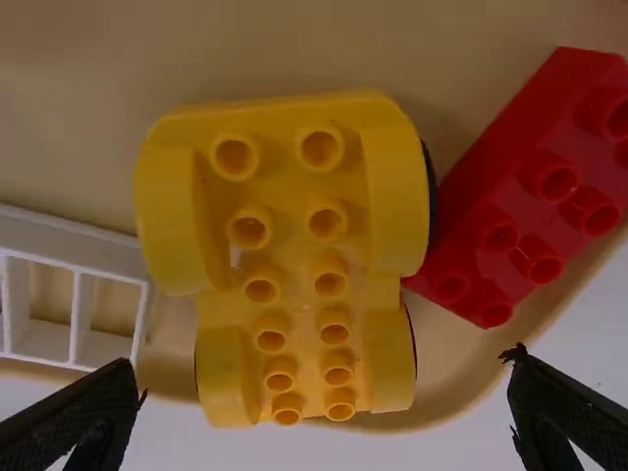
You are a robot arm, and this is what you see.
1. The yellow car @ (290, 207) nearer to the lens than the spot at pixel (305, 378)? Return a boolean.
true
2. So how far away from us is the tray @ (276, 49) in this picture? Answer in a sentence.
The camera depth at the tray @ (276, 49) is 8.4 centimeters.
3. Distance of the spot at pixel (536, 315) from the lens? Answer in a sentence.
The spot at pixel (536, 315) sits 11.8 centimeters from the camera.
